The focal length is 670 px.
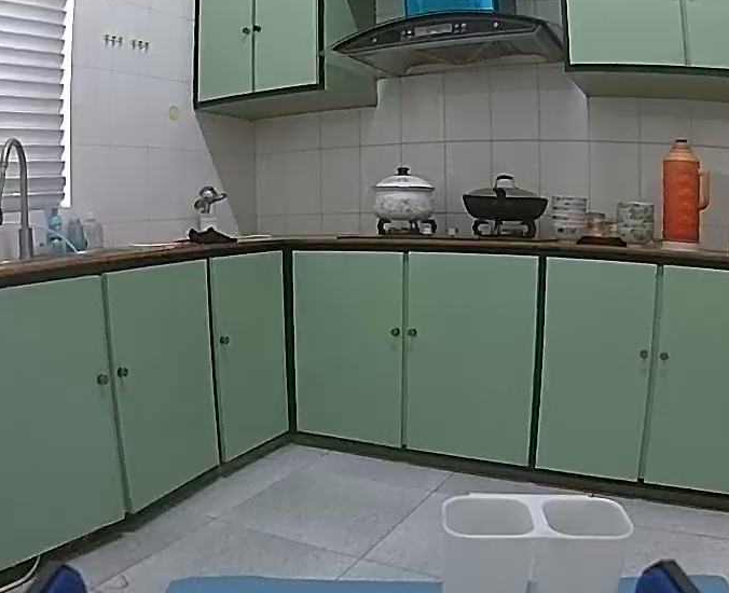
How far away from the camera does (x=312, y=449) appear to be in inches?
96.74

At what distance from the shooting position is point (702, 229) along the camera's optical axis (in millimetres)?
2233

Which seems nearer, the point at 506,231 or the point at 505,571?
the point at 505,571

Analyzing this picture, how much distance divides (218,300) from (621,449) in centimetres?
135.7

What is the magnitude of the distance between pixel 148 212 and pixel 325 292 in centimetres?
77.6

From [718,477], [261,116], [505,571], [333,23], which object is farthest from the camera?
[261,116]

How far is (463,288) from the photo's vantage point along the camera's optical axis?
211.9cm

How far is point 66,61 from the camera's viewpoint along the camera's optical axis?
6.849 feet

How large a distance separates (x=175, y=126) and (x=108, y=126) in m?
0.366

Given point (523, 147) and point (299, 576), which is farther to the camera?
point (523, 147)

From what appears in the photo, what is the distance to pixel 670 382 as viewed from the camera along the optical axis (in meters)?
1.832

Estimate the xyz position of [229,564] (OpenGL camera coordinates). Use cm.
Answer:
(-34.6, -67.1, -156.0)

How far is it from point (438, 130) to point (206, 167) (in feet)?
3.239

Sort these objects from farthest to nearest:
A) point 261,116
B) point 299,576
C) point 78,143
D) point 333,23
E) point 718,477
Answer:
point 261,116, point 333,23, point 78,143, point 718,477, point 299,576

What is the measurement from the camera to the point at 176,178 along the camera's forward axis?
2623 millimetres

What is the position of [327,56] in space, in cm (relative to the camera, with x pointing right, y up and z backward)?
(-13.9, 91.6, -241.2)

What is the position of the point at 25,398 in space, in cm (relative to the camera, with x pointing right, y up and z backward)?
(-81.5, -22.4, -143.6)

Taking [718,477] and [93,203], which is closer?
[718,477]

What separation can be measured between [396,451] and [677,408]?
985 mm

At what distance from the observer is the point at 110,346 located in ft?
5.488

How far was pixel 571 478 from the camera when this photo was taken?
2.017m

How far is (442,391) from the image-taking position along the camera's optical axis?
2.194 m

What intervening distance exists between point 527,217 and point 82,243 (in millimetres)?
1538
